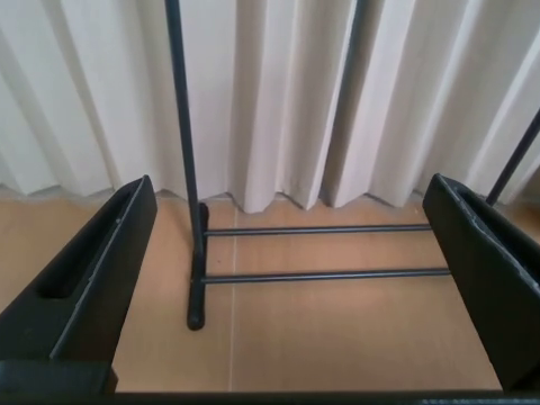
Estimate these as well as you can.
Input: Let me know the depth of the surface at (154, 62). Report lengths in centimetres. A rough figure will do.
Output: 88 centimetres
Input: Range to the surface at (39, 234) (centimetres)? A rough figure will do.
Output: 109 centimetres
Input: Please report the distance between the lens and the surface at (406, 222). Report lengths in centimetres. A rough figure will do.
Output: 118 centimetres
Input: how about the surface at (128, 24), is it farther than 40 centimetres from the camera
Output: yes
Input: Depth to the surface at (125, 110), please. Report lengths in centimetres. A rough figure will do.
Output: 95 centimetres
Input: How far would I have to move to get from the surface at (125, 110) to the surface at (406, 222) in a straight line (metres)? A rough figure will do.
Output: 0.90 metres
